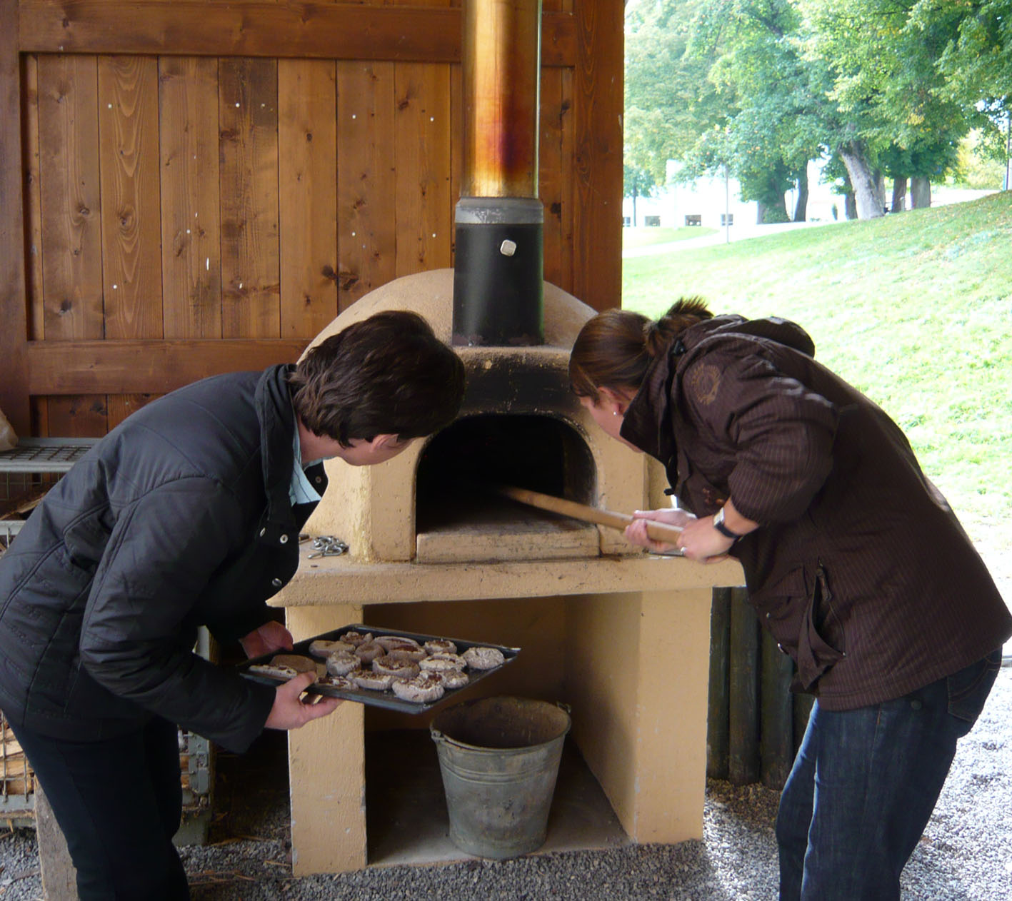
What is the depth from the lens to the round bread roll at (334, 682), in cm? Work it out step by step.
Edges: (315, 684), (355, 683)
Actual size parallel to the image plane ≈ 8.8 cm
Apparent size = √((355 - 315)² + (684 - 683)²) = 40 px
Focal length ≈ 960 px
Depth = focal length × actual size / apparent size = 960 × 8.8 / 40 = 211.2 cm
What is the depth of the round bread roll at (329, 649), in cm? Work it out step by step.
Edges: (309, 648), (354, 650)
Actual size parallel to the image plane ≈ 11.0 cm
Apparent size = √((354 - 309)² + (650 - 648)²) = 45 px
Depth = focal length × actual size / apparent size = 960 × 11.0 / 45 = 234.7 cm
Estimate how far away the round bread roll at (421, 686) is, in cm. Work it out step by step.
Edges: (394, 694), (442, 683)
Actual size parallel to the image plane ≈ 10.8 cm
Apparent size = √((442 - 394)² + (694 - 683)²) = 49 px
Depth = focal length × actual size / apparent size = 960 × 10.8 / 49 = 211.6 cm
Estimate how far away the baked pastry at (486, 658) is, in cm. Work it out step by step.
Edges: (462, 658), (505, 658)
Actual size parallel to the image plane ≈ 10.0 cm
Apparent size = 505 - 462 = 43 px
Depth = focal length × actual size / apparent size = 960 × 10.0 / 43 = 223.3 cm
